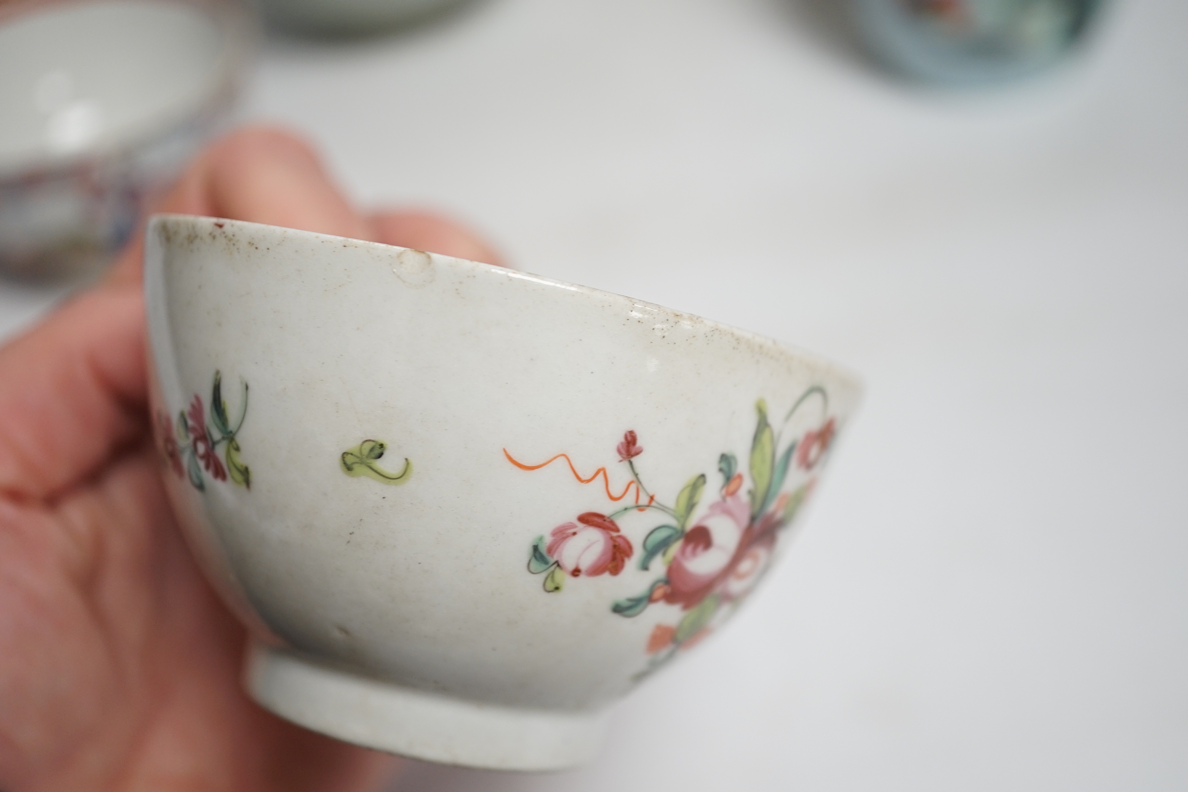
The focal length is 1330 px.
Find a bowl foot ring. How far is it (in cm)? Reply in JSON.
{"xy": [419, 719], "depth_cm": 15.6}
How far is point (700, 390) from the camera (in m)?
0.14
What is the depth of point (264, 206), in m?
0.20
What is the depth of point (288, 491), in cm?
14.2
